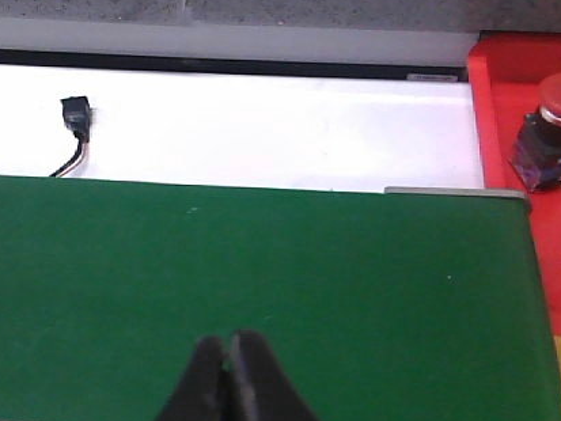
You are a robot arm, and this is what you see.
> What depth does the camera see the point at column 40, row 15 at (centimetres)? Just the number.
50.8
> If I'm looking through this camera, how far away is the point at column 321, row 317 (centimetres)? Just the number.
33.8
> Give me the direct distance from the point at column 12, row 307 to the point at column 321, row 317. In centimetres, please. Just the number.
15.9
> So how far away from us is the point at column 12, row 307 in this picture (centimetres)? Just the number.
33.9
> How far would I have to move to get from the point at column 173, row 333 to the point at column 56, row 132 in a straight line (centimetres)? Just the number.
24.9
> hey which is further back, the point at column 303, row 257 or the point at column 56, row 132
point at column 56, row 132
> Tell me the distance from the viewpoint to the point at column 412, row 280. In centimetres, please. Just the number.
35.1
